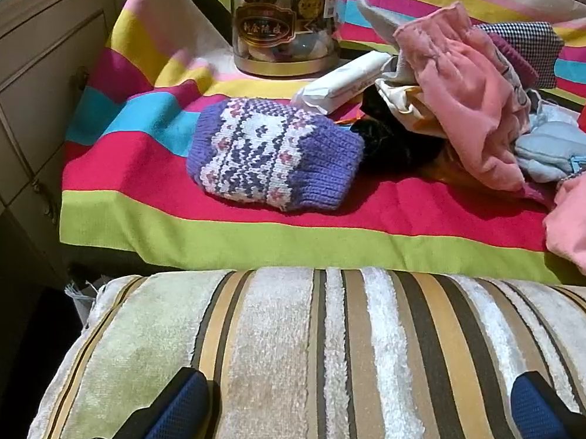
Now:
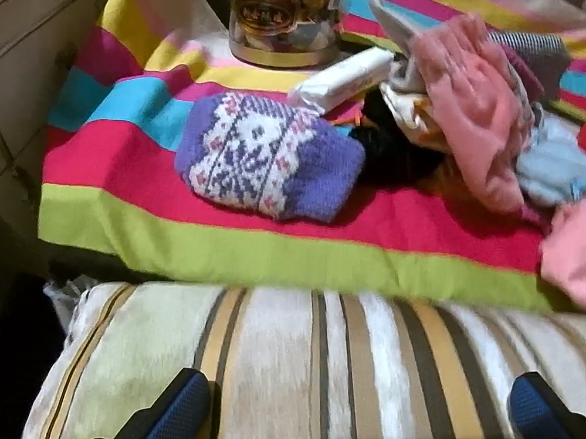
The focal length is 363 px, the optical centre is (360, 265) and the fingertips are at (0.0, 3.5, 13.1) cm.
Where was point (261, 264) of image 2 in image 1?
[271, 253]
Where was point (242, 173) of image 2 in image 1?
[248, 169]
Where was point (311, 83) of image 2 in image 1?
[312, 87]
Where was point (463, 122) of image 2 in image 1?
[452, 103]
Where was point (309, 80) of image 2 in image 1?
[310, 84]
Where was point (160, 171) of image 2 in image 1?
[173, 175]
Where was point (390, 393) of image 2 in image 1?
[388, 351]
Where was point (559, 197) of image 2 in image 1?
[559, 173]
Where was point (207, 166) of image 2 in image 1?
[216, 165]
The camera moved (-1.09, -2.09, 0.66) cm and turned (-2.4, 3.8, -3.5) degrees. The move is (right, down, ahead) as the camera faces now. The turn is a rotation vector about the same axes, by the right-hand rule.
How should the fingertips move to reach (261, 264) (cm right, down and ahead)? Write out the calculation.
Match in image 1: (271, 253)
Lens distortion: small
Without the rotation = (271, 253) rotated by (2.4, -3.8, 3.5) degrees = (246, 231)
Shift in y = 231 - 264 = -33 px
Pixels from centre = 231 - 265 = -34 px
Depth = (focal length · move down - pixels from centre · move ahead) / shift = (363 · (-2.09) - (-34) · 0.66) / (-33) = (-758.67 - (-22.44)) / (-33) = -736.23 / (-33) = 22.3 cm
Right of the camera = (x - centre x) · depth / focal length = (261 - 360) · 22.3 / 363 = -6.1 cm
Down from the camera = (y - centre y) · depth / focal length = (264 - 265) · 22.3 / 363 = -0.1 cm
From the fingertips = (right, down, depth) - fingertips = (-6.1, -0.1, 22.3) - (0.0, 3.5, 13.1) = (-6.1, -3.6, 9.2) cm
If I closed now, would that point be between the fingertips? no
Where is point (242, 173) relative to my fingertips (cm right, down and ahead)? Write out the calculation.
Match in image 1: (248, 169)
Lens distortion: small
Without the rotation = (248, 169) rotated by (2.4, -3.8, 3.5) degrees = (226, 142)
Shift in y = 142 - 173 = -31 px
Pixels from centre = 142 - 265 = -123 px
Depth = (focal length · move down - pixels from centre · move ahead) / shift = (363 · (-2.09) - (-123) · 0.66) / (-31) = (-758.67 - (-81.18)) / (-31) = -677.49 / (-31) = 21.9 cm
Right of the camera ≈ -7.6 cm
Down from the camera ≈ -5.9 cm
From the fingertips = (right, down, depth) - fingertips = (-7.6, -5.9, 21.9) - (0.0, 3.5, 13.1) = (-7.6, -9.4, 8.8) cm
If I closed now, would that point be between the fingertips? no
